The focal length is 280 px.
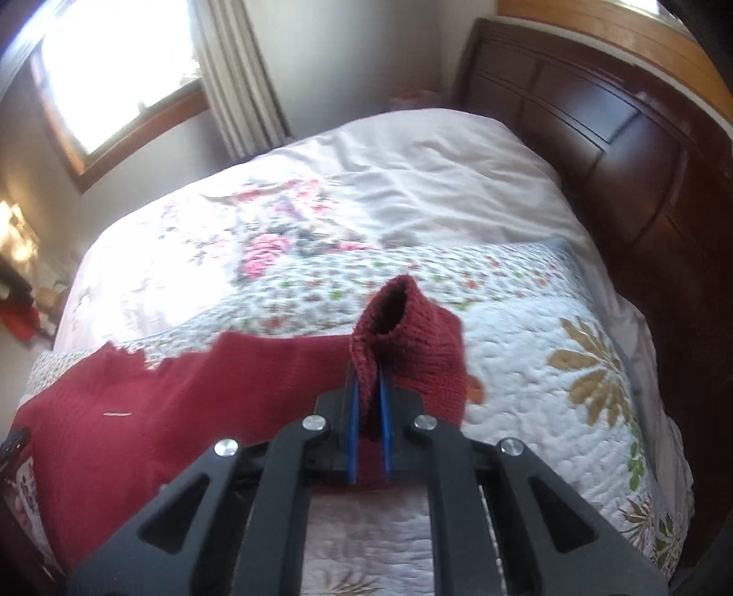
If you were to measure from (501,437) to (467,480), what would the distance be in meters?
0.163

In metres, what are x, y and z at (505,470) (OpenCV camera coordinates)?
(0.035, 0.043, 0.056)

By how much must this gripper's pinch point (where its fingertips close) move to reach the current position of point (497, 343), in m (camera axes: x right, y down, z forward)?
(0.110, 0.000, 0.093)

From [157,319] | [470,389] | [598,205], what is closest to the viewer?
[470,389]

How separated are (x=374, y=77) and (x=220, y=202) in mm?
1125

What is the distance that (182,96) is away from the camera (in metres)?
1.039

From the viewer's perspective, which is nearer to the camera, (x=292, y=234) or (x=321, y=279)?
(x=321, y=279)

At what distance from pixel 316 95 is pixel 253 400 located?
156.5cm

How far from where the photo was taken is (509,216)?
0.495 meters

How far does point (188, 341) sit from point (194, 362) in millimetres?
91

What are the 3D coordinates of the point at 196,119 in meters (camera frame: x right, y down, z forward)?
(-1.015, -1.069, 1.167)

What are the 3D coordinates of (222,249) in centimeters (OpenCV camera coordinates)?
(-38.2, -13.5, 66.0)

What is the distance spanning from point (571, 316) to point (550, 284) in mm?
50

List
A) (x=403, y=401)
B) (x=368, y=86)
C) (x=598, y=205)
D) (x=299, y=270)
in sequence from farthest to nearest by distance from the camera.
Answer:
(x=368, y=86), (x=598, y=205), (x=299, y=270), (x=403, y=401)

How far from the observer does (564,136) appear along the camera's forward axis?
498mm

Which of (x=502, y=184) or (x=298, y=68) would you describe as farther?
(x=298, y=68)

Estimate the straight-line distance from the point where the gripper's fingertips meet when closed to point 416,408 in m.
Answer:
0.046

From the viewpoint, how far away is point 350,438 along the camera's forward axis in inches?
2.89

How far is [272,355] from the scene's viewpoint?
0.798 feet

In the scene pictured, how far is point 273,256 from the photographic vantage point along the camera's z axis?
57.0 cm

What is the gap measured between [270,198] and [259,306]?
0.550 meters

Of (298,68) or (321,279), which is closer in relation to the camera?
(321,279)

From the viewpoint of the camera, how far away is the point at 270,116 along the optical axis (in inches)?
47.46

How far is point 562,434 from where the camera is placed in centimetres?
17.3

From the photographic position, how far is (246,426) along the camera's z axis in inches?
8.27

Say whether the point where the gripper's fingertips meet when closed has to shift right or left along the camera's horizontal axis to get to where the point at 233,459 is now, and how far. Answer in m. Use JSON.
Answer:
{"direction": "left", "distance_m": 0.037}

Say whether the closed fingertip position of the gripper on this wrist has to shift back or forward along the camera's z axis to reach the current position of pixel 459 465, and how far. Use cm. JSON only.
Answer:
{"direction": "back", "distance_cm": 7.1}
